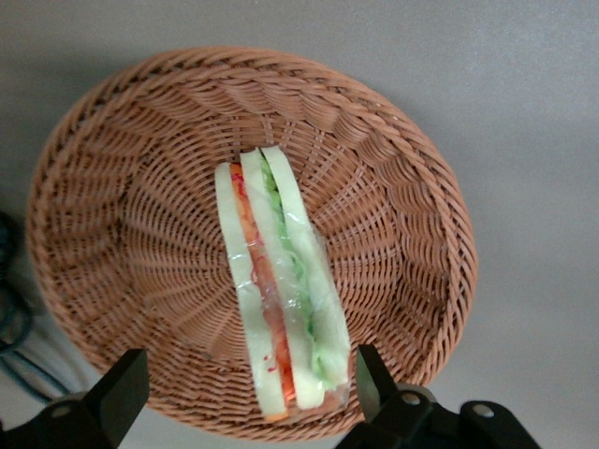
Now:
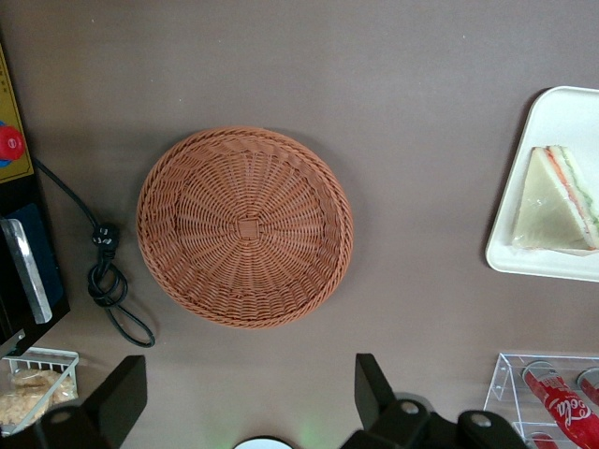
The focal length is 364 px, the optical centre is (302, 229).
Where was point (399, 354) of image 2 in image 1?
out of view
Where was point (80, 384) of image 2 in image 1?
out of view
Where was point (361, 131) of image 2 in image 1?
[521, 108]
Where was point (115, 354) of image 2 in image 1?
[15, 410]
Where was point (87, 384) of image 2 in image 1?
out of view
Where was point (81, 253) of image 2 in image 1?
out of view
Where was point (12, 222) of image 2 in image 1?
out of view
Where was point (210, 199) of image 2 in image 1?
[187, 200]
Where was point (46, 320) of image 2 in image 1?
out of view
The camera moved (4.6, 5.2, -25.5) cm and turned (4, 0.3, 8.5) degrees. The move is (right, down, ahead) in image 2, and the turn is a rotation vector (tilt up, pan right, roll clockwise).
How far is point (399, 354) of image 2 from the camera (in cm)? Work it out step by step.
Same point in image 1: out of view, so can't triangulate
Depth ~ 62.4 cm
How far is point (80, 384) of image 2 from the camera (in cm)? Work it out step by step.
Same point in image 1: out of view, so can't triangulate
Depth ~ 66.6 cm
